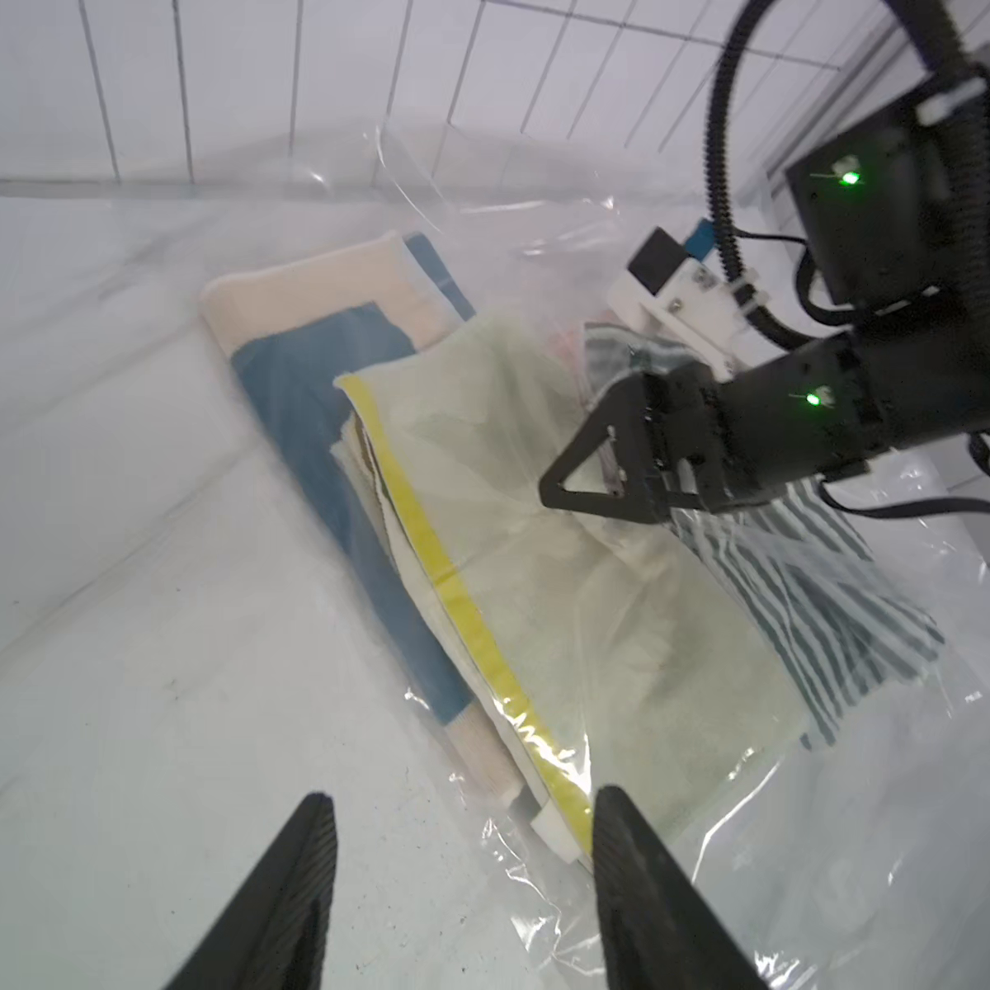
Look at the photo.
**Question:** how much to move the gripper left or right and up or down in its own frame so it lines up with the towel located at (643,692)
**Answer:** right: 5.1 in; down: 6.9 in

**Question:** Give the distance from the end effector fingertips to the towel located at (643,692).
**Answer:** 11.6 in

